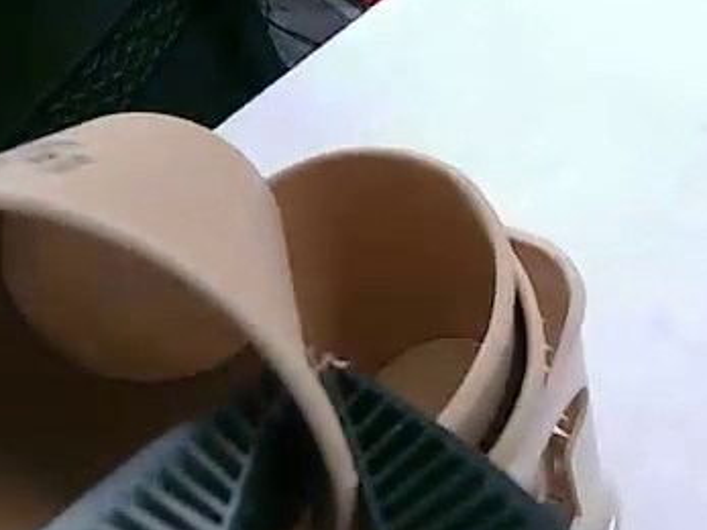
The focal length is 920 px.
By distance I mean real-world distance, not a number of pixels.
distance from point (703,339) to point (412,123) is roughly 13.4 cm
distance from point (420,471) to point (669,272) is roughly 24.1 cm
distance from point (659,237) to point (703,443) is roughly 7.2 cm
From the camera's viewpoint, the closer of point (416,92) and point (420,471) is point (420,471).
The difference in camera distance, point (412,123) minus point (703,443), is 6.3 cm.
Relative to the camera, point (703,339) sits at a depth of 31.4 cm.
